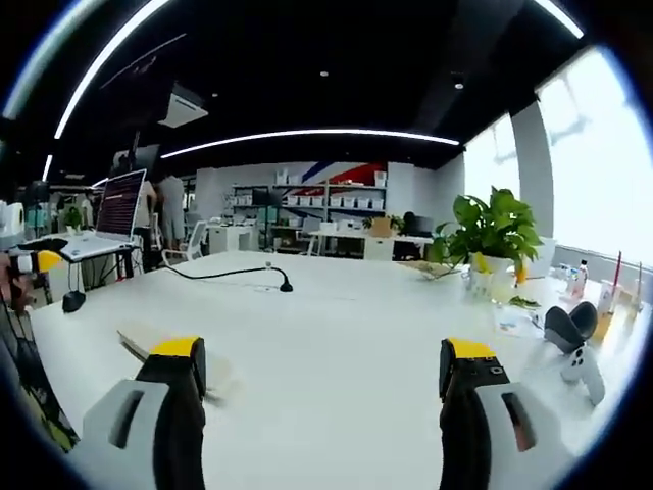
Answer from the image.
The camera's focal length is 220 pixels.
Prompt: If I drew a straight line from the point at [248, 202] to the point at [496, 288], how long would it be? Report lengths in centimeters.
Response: 544.6

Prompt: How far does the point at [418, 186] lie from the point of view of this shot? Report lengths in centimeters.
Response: 475.5

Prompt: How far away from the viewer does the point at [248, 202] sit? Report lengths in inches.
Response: 204.2

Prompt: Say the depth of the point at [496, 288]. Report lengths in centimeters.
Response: 47.3

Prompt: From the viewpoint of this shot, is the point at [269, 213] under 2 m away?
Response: No

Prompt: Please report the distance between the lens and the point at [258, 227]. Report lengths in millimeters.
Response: 4434

